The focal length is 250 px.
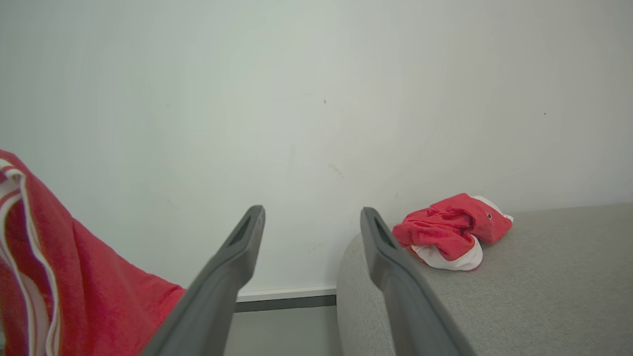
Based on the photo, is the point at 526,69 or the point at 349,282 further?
the point at 526,69

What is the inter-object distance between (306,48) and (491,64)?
42.4 cm

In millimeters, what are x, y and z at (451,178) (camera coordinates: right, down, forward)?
(355, 2, 642)

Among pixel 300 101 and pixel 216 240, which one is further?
pixel 216 240

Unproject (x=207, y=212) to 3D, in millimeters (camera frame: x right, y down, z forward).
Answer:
(-289, 91, 633)

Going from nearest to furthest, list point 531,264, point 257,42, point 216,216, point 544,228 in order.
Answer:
point 531,264 < point 544,228 < point 257,42 < point 216,216

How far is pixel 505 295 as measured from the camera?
280 millimetres

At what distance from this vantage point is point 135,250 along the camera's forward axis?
65.2cm

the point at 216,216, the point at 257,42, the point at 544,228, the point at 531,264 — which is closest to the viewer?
the point at 531,264

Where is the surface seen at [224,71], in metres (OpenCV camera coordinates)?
(-0.202, -0.232, 0.545)

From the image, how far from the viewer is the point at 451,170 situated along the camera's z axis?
0.634 meters

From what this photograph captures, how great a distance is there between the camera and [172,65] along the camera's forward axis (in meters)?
0.535

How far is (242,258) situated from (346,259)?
1.435ft

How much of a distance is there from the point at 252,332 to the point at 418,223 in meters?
0.580

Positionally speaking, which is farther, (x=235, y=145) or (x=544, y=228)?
(x=235, y=145)

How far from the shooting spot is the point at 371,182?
2.079 feet

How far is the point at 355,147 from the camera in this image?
60.6cm

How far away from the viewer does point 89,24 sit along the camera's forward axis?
50.0 cm

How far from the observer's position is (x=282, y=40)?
53.4 centimetres

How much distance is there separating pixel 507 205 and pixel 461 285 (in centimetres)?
50.5

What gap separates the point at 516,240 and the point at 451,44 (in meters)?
0.434

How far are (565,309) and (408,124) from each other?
0.450m

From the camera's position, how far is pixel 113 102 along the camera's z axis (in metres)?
0.546
